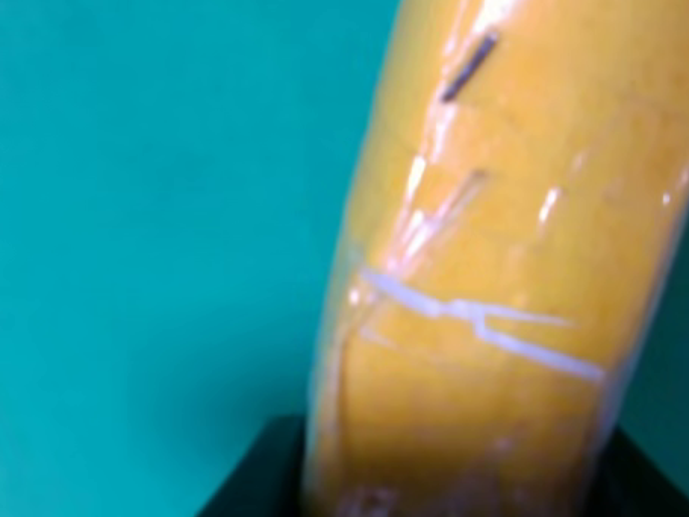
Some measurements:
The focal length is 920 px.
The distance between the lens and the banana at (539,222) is 8.1 cm.
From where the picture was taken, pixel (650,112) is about 8.0 cm away.
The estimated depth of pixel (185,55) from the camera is 13.0 cm.
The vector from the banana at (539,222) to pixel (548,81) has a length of 1.2 cm.
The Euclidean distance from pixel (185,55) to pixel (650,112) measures 7.2 cm.
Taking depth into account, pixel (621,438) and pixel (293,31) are 6.9 cm apart.
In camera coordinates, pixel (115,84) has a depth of 13.2 cm.
